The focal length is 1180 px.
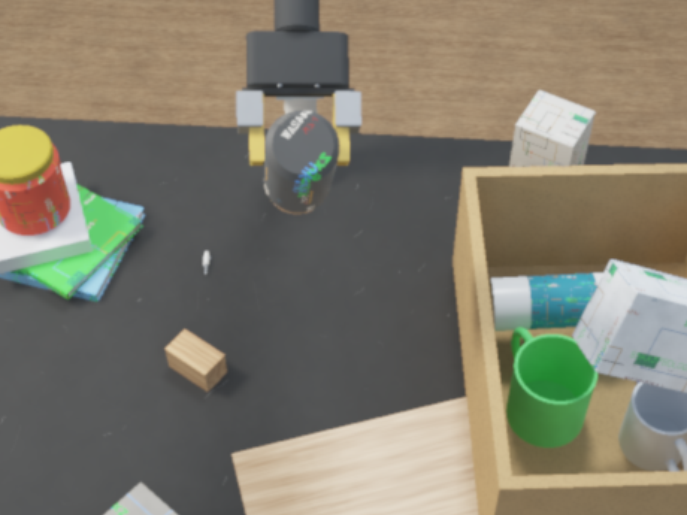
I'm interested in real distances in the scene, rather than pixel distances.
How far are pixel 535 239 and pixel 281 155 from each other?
49.9 centimetres

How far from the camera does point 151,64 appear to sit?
2773mm

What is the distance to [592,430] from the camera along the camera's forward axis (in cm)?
130.1

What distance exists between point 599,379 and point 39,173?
682 millimetres

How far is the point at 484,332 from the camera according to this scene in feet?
3.879

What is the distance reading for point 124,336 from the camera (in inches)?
54.80

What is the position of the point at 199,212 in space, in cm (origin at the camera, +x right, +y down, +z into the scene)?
(-18.4, -5.7, 151.0)

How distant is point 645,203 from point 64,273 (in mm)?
691

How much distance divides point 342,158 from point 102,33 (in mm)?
1915

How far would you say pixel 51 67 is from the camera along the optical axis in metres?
2.768

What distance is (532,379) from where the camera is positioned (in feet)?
4.376

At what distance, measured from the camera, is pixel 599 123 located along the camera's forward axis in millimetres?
2649

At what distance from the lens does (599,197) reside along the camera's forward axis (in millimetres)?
1347

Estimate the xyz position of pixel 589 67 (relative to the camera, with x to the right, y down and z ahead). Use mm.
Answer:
(580, -448, 2762)

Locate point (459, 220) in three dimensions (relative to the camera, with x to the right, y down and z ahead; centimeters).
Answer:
(13.5, -4.4, 137.3)

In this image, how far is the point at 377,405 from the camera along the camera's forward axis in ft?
4.365
